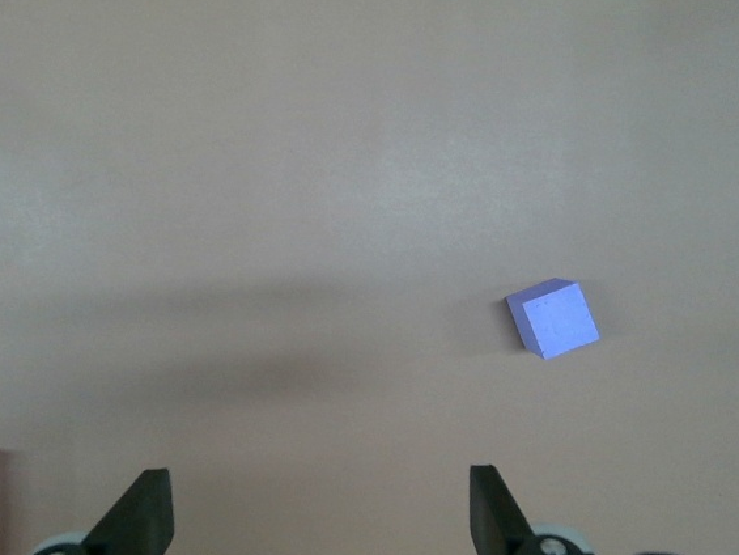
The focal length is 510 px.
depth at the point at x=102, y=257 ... 54.3cm
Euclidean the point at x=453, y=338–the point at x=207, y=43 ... 40.8cm
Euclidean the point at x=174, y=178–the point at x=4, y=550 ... 47.8cm
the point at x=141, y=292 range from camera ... 54.7cm
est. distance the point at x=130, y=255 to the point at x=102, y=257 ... 3.1cm
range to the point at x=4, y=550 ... 56.9cm
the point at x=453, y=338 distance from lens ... 55.6cm
